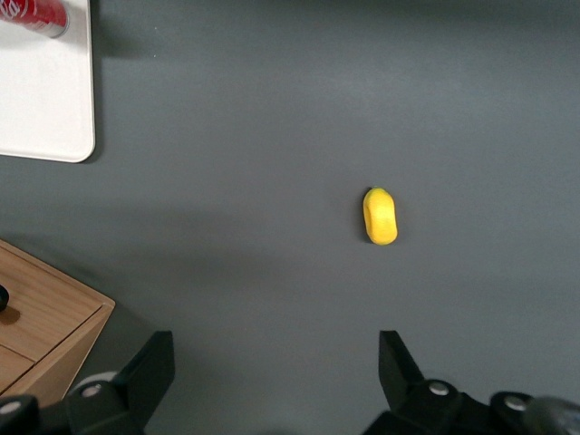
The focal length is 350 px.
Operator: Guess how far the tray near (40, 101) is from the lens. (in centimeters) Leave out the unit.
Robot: 49.6
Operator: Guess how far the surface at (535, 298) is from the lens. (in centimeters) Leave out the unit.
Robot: 57.8
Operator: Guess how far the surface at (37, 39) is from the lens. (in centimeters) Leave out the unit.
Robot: 47.5
